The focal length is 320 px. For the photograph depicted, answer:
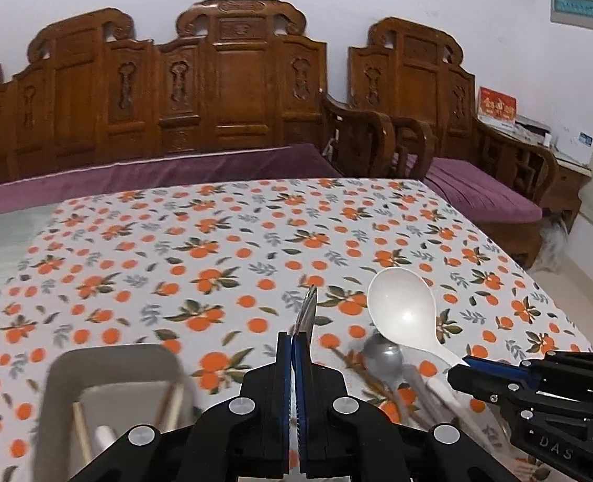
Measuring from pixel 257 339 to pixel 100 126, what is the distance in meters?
1.20

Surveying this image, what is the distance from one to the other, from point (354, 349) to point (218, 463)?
0.28 m

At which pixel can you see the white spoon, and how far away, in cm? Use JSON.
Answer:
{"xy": [403, 306], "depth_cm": 22.3}

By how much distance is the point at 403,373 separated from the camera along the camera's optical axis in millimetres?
288

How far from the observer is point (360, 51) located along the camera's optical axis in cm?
120.6

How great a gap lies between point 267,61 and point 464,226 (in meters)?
1.00

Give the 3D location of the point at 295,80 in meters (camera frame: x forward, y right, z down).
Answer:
(1.195, -0.001, -0.651)

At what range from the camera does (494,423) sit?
0.762 feet

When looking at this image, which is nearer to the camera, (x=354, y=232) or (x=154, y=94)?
(x=354, y=232)

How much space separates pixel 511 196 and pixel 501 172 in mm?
281

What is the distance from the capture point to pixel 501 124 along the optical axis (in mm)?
1406

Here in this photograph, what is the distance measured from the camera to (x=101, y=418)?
212 millimetres

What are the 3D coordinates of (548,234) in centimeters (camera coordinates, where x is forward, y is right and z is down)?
(132.4, 133.8, -6.0)

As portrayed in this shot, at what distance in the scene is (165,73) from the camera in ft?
3.52

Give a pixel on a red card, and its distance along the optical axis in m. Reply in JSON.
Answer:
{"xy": [497, 105], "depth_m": 1.377}

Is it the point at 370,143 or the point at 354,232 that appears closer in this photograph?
the point at 354,232

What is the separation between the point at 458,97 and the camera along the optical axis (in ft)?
4.42

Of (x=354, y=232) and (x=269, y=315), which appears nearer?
(x=269, y=315)

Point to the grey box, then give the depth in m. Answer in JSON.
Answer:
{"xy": [110, 403], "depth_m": 0.228}

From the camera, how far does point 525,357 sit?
0.30 m

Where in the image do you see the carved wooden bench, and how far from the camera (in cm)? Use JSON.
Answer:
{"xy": [214, 78], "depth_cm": 112.5}

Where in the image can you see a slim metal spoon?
(306, 311)
